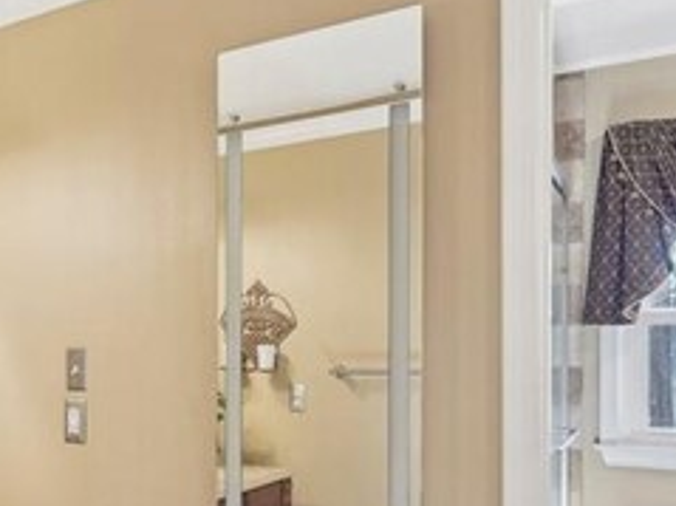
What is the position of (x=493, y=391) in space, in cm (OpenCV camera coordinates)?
(30, 29, 163)

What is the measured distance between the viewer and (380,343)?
5.64 feet

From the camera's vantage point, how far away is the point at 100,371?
77.9 inches

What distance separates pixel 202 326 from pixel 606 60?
1.86 metres

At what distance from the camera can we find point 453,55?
1.74m

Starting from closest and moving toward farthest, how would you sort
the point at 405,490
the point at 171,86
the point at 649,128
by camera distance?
1. the point at 405,490
2. the point at 171,86
3. the point at 649,128

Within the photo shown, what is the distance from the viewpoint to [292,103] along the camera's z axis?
1.87 m

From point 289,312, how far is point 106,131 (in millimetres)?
731

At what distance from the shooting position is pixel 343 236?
5.87 ft

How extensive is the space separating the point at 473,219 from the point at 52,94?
1.22m

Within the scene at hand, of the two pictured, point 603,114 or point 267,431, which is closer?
point 267,431

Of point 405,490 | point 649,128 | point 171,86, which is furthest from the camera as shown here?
point 649,128

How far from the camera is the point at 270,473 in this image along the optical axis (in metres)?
1.80

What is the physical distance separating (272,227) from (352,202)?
199mm

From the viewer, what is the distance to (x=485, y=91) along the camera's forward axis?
171 centimetres

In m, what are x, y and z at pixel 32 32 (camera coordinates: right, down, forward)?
(-0.88, -0.63, 2.16)

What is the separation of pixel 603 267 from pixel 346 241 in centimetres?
150

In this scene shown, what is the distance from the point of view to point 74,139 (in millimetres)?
2081

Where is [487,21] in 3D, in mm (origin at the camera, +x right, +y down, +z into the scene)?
(280, -456, 1719)

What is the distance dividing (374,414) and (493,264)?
400 millimetres

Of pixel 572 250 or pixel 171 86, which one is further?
pixel 572 250

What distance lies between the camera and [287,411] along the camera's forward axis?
180cm

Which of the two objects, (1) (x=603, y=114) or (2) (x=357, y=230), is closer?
(2) (x=357, y=230)
